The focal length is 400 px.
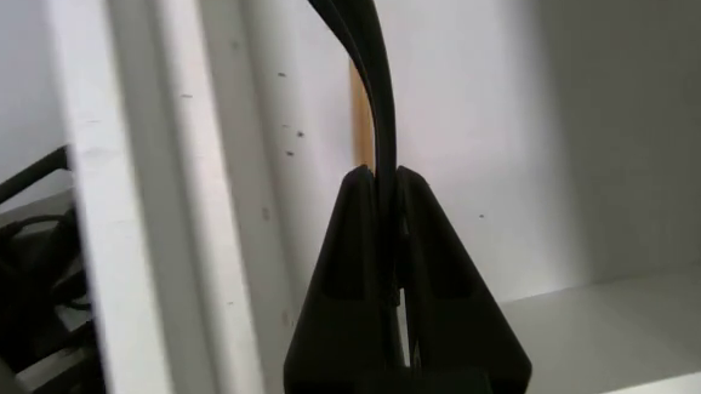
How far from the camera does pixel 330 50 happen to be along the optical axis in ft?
0.98

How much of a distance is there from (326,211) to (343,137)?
0.06m

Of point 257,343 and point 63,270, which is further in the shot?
point 63,270

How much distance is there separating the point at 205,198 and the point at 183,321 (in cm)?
4.7

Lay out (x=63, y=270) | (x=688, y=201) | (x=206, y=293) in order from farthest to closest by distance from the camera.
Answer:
1. (x=63, y=270)
2. (x=688, y=201)
3. (x=206, y=293)

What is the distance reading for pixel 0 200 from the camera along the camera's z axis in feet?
1.51

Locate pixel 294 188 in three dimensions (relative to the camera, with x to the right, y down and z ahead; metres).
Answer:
(-0.044, -0.006, 0.303)

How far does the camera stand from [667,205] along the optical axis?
11.47 inches

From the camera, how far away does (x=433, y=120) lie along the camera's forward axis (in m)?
0.30

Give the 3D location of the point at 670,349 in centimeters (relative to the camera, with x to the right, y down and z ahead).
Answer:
(14.9, 7.1, 18.3)

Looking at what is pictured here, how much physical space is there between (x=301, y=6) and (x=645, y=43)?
0.27 meters

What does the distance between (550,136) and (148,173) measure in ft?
0.91

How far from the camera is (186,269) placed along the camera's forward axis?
140 mm

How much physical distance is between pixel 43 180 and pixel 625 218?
59.9 cm

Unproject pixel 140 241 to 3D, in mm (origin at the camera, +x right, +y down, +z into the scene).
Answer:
(-64, 14, 121)

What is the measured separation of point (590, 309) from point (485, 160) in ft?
0.40

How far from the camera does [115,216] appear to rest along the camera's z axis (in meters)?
0.12

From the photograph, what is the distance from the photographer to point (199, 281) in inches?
5.75

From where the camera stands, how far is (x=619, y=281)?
0.29m

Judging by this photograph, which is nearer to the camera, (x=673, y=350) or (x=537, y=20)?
(x=673, y=350)

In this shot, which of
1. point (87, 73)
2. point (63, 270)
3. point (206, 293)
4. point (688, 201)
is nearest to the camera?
point (87, 73)

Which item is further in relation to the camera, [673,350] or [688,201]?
[688,201]

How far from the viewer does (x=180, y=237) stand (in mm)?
140
